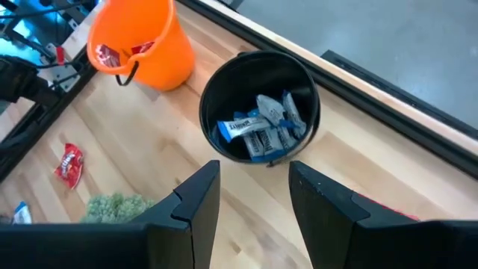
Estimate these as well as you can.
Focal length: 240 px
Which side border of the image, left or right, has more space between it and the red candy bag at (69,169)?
right

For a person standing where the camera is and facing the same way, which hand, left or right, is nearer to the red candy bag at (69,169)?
left

